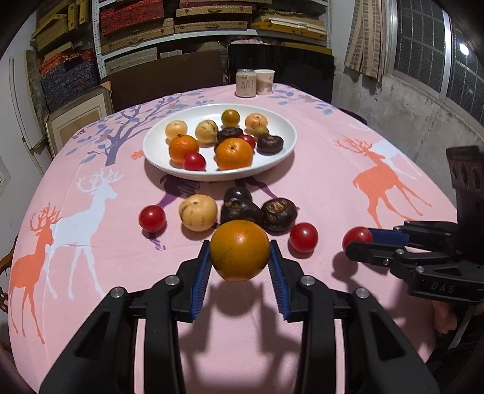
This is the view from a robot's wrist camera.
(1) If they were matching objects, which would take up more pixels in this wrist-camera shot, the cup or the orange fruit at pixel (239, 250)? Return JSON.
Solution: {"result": "the orange fruit"}
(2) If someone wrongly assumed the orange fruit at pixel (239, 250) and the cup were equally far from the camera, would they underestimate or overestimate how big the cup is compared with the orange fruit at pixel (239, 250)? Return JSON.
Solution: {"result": "underestimate"}
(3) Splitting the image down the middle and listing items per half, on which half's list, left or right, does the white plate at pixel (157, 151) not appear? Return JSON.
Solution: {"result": "right"}
